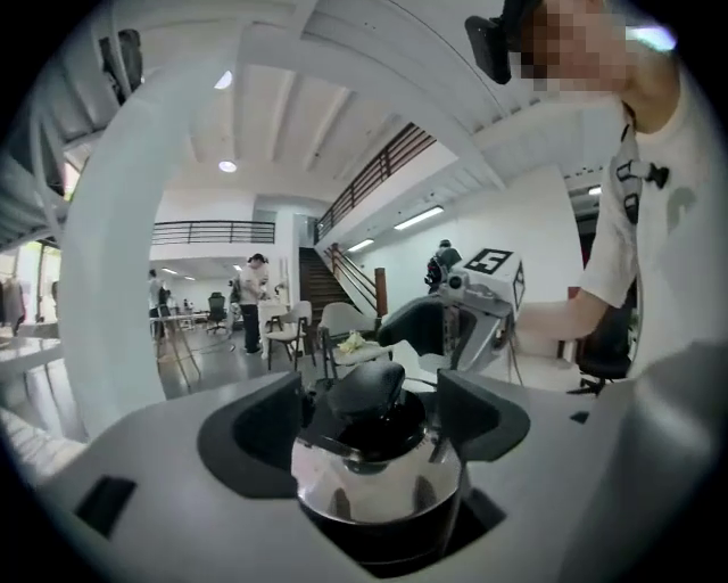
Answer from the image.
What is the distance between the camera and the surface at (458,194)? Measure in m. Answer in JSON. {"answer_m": 2.766}
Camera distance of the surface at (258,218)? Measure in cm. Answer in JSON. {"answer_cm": 496.6}
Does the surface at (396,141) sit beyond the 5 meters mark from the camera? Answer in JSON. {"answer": false}
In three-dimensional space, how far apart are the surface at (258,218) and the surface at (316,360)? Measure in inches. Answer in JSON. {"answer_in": 209.7}
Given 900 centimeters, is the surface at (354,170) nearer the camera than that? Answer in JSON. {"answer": true}
